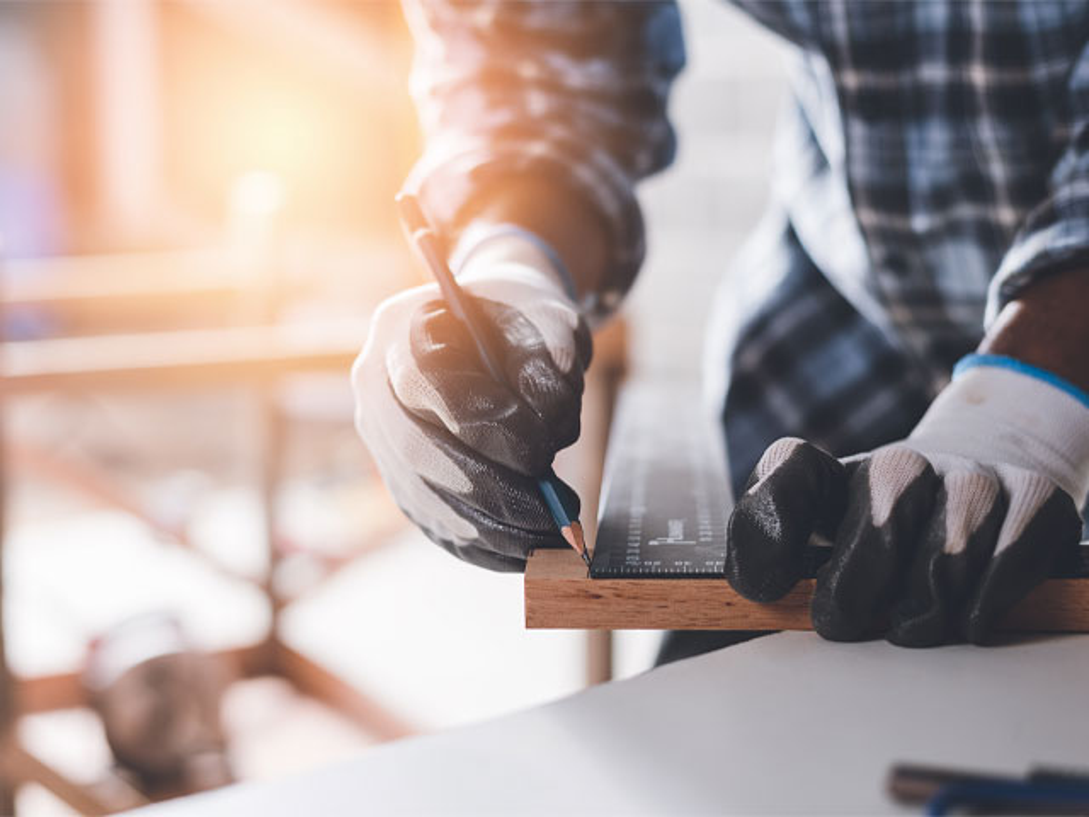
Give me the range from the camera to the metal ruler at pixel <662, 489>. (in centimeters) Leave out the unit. 81.4
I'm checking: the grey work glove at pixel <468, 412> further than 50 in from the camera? no
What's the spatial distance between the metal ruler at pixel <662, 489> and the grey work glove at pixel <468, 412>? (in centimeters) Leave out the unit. 13.8
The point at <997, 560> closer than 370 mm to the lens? no
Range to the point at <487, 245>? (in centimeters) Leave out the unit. 88.0
